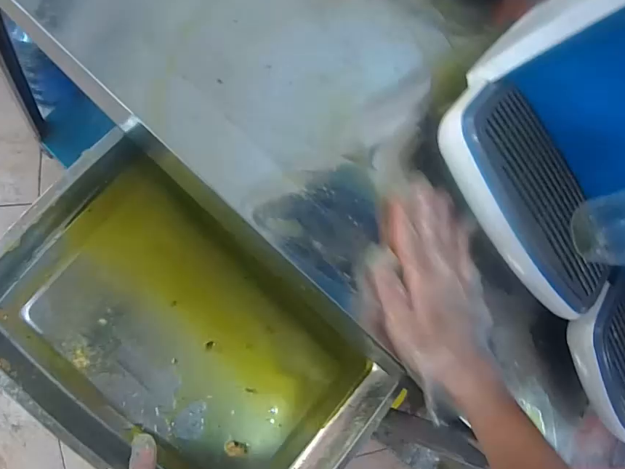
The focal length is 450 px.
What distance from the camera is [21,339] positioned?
0.33m

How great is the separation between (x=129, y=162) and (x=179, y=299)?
14.1 cm

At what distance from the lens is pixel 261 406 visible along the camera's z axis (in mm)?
426

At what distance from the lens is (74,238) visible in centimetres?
37.6

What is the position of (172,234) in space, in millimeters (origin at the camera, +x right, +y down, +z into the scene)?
(-132, -1, 411)

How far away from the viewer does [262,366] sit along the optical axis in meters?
0.43

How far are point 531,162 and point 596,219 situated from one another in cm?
10.6

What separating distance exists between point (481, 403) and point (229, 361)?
0.24 m

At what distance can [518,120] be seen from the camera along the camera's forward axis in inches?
15.20

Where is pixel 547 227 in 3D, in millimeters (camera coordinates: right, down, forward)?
(224, -9, 385)

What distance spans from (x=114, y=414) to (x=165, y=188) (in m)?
0.22

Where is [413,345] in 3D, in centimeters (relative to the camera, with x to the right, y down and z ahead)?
(8.7, 9.4, 36.9)

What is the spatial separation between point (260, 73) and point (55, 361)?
32.1 cm

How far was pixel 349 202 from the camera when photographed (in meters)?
0.40

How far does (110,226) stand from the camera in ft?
1.27

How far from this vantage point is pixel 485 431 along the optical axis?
1.134ft

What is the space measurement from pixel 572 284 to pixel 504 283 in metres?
0.09

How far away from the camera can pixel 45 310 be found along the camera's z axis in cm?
34.6
